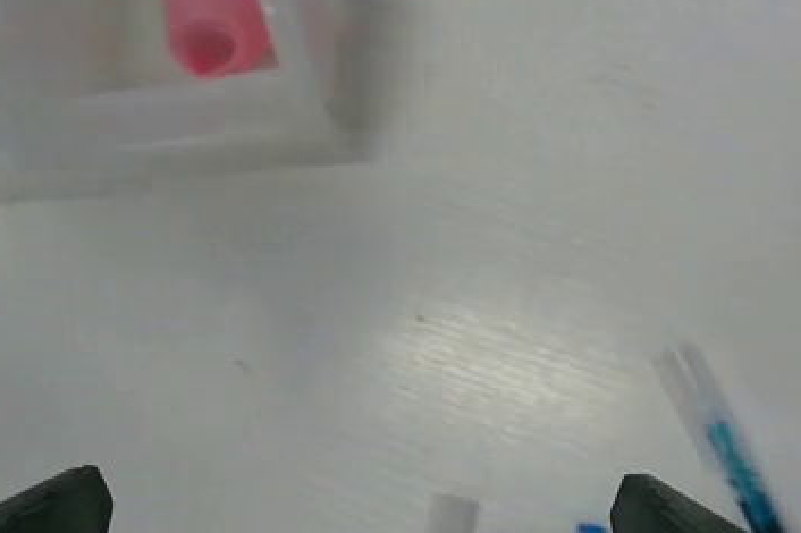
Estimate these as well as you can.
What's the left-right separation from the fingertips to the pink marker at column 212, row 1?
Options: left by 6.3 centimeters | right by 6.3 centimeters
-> left by 6.3 centimeters
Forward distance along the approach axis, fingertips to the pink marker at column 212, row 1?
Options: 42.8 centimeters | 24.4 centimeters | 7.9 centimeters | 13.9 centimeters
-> 24.4 centimeters
